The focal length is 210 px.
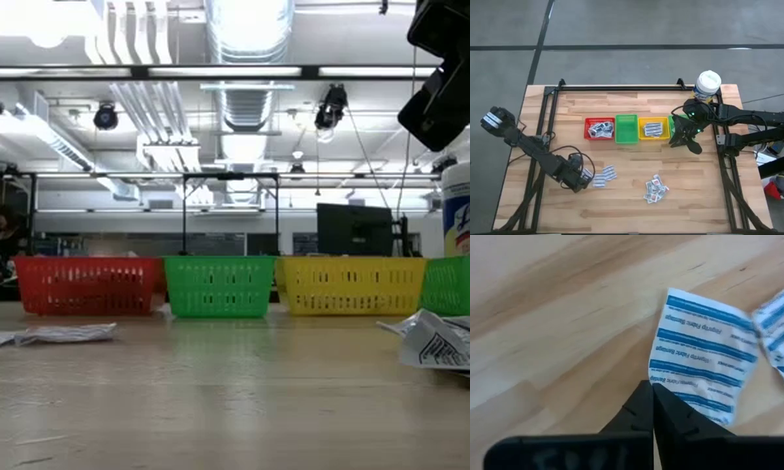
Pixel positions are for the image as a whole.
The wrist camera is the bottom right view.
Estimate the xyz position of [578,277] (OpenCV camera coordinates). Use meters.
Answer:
(-0.022, -0.034, 0.097)

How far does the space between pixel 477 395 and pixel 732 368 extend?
0.431ft

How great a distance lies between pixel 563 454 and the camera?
3.6cm

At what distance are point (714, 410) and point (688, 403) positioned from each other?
0.054 ft

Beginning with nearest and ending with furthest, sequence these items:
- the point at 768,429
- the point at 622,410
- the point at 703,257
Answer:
the point at 622,410
the point at 703,257
the point at 768,429

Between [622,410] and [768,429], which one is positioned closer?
[622,410]

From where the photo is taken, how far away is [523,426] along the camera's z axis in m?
0.110

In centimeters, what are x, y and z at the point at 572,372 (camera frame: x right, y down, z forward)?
(-2.7, 1.0, 10.6)

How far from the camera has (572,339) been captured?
10.2 centimetres

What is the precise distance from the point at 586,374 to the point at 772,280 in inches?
4.16

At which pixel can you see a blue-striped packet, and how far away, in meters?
(701, 358), 0.110 meters

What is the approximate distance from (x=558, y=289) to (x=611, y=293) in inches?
0.94

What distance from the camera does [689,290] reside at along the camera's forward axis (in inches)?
4.02

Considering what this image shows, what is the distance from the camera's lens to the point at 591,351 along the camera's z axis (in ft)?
0.343

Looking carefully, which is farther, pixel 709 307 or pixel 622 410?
pixel 709 307

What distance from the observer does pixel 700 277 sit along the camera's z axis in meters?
0.101

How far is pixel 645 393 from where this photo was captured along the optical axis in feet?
0.293

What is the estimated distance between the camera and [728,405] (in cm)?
11.8
